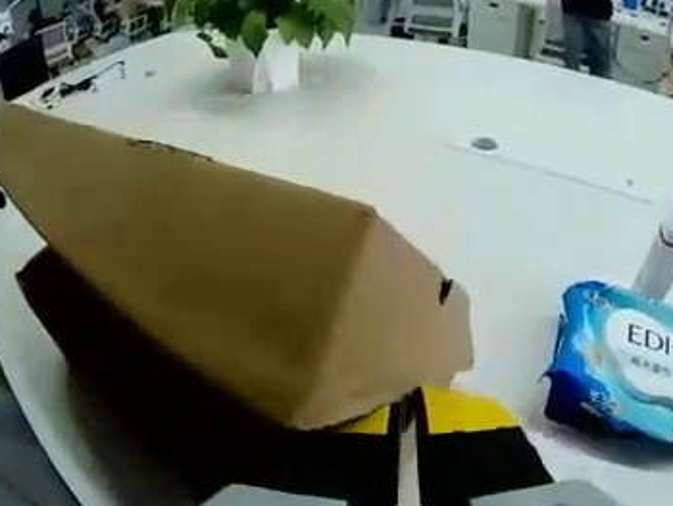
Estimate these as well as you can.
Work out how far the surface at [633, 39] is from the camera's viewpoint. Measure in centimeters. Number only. 197.3
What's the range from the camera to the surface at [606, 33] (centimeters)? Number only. 193.1
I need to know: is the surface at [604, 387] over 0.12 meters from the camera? Yep.
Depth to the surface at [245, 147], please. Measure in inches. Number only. 22.2
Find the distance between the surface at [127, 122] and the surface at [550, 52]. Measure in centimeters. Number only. 295.3
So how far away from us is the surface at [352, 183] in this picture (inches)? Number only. 18.5
